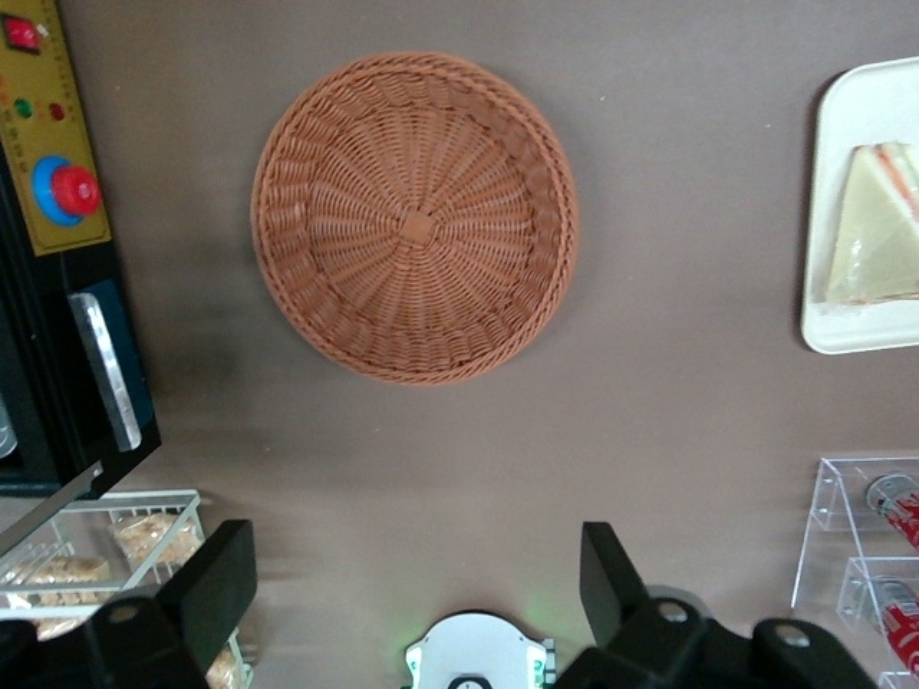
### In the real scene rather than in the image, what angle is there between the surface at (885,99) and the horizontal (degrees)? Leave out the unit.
1

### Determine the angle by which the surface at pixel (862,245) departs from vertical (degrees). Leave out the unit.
4

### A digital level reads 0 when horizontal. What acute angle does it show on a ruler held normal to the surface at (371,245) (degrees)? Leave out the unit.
87

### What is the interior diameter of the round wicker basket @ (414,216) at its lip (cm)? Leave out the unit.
27.4

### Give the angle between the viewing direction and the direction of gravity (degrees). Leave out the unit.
21

